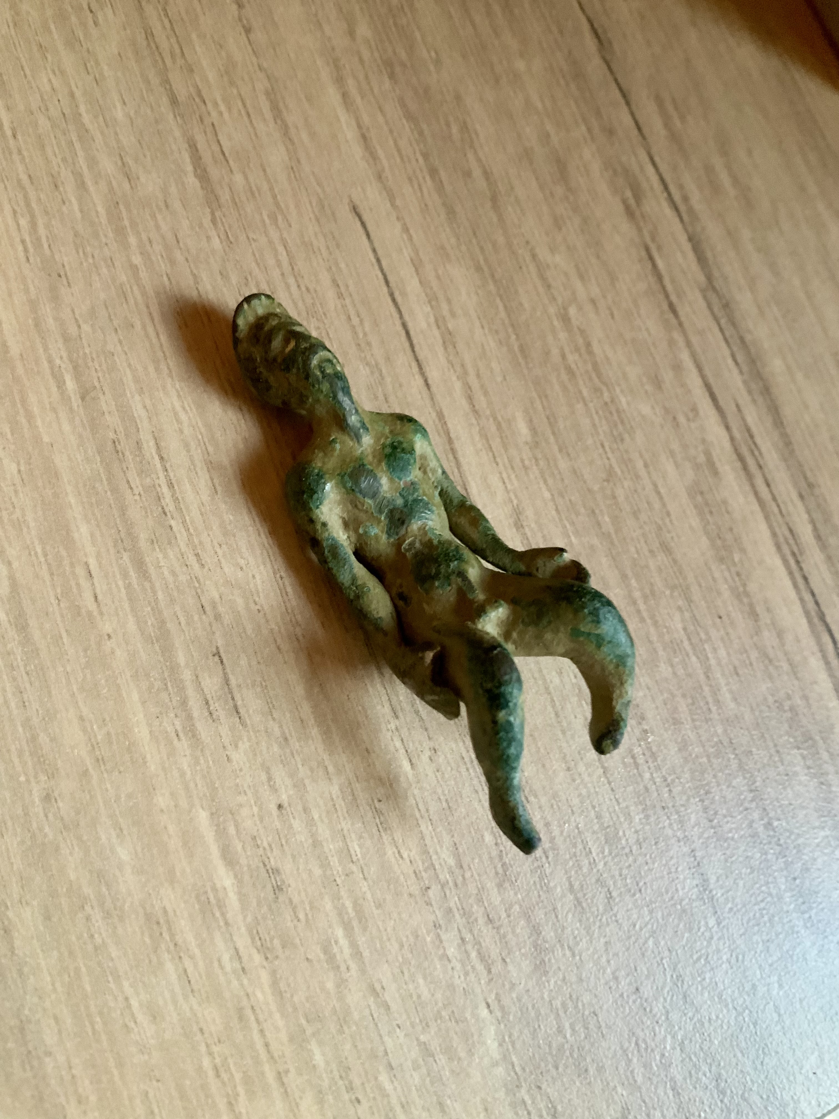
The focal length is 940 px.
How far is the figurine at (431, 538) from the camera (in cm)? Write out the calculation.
Endpoints: (250, 295), (534, 849)
Actual span ~ 9.3 cm
Span in pixels = sqrt((534 - 250)**2 + (849 - 295)**2) = 623 px
Depth = focal length * actual span / span in pixels = 940 * 9.3 / 623 = 14.0 cm
